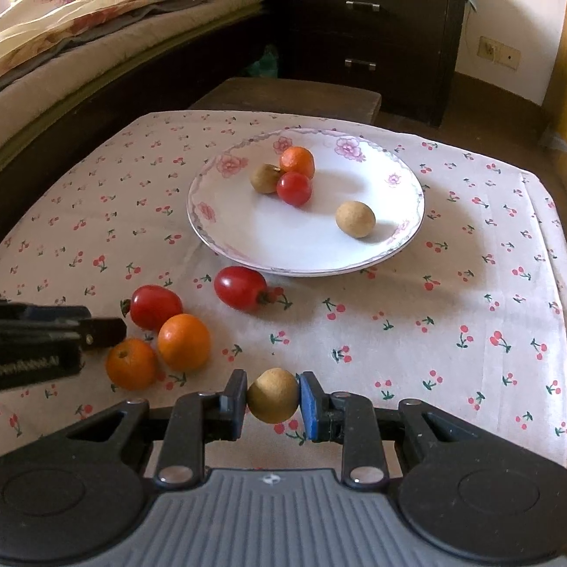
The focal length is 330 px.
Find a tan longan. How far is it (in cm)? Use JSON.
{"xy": [273, 394], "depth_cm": 12.5}
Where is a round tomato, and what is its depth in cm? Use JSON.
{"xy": [293, 186], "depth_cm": 24.8}
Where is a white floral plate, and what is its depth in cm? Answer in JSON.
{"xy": [261, 233], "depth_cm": 25.1}
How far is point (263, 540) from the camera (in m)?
0.041
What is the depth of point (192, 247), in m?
0.255
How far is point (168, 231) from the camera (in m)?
0.268
